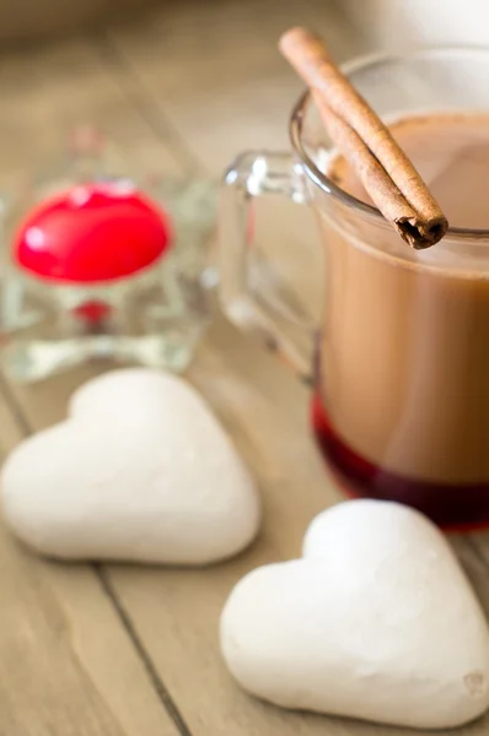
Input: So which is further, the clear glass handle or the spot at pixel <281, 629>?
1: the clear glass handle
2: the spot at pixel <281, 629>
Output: 1
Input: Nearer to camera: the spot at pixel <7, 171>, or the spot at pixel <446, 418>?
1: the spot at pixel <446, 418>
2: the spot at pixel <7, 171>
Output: 1
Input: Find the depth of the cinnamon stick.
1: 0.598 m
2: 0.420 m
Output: 2
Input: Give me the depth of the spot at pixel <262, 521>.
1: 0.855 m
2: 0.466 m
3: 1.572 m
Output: 2
